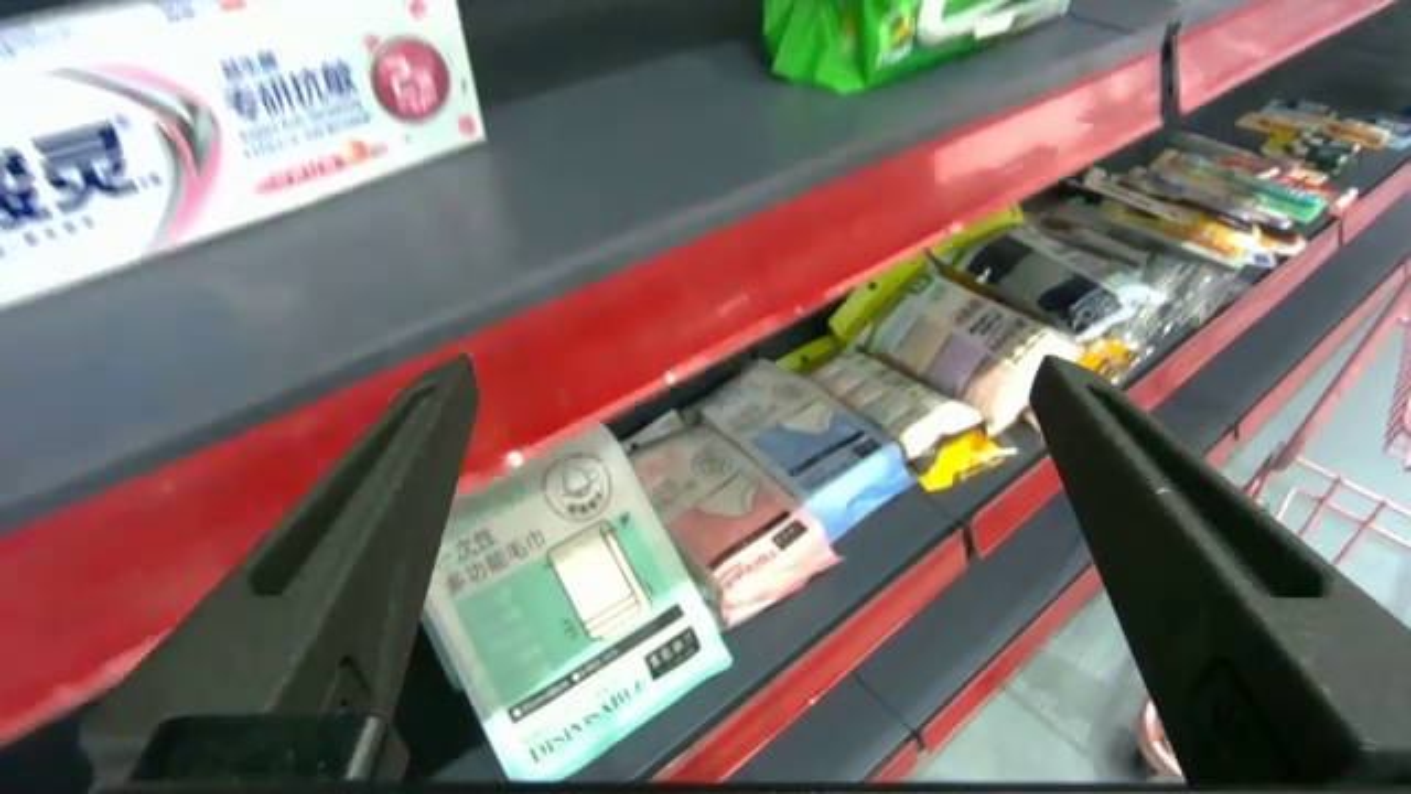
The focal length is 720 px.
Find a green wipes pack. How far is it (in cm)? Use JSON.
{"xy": [569, 620], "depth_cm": 51.8}
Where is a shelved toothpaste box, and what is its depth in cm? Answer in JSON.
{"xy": [834, 462], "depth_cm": 66.0}
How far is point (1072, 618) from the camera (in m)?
1.155
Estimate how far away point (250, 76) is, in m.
0.227
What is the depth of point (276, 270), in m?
0.223
